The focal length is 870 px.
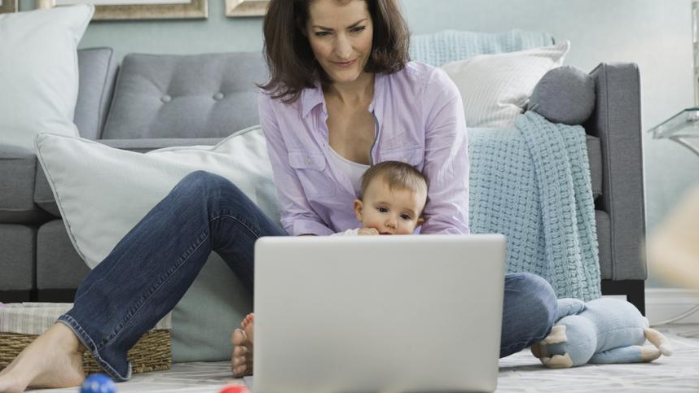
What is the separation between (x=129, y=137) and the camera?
2.71 m

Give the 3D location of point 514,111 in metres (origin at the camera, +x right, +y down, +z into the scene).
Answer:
(0.46, -0.24, 2.41)

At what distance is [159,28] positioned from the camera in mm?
3118

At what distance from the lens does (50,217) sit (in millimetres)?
2087

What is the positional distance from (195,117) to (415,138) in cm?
124

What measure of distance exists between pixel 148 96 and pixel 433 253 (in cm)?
198

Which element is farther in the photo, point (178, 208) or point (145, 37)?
point (145, 37)

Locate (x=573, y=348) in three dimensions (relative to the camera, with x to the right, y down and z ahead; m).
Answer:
(0.40, 0.27, 1.56)

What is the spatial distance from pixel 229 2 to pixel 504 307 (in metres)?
1.96

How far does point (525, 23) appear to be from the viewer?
3.06 metres

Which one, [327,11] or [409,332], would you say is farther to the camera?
[327,11]

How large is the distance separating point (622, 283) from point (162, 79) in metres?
1.63

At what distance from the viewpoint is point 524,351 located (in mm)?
1989

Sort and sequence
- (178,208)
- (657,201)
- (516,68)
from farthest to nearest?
(657,201), (516,68), (178,208)

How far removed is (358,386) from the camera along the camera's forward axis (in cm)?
114

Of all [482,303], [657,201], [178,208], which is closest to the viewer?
[482,303]

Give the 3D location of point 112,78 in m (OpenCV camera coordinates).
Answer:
(-0.82, -0.41, 3.00)

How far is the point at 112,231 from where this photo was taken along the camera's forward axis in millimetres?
1763

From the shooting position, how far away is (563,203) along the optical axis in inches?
78.8

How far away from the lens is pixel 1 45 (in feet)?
8.88

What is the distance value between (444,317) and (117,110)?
1.99 metres

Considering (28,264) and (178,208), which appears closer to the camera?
(178,208)

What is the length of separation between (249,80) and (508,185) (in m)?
1.10
